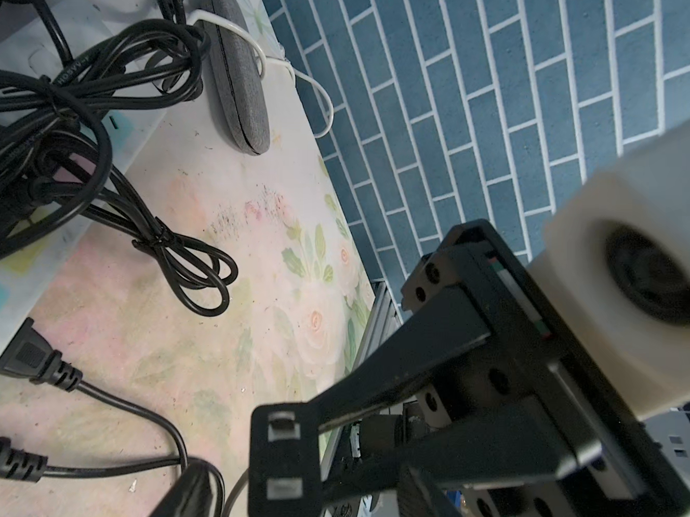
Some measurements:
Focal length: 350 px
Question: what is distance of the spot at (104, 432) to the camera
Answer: about 19.3 cm

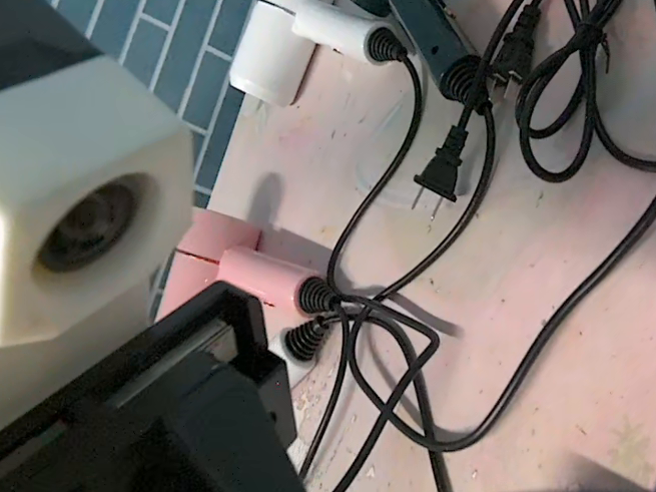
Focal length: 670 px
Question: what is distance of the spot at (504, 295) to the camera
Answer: about 35.5 cm

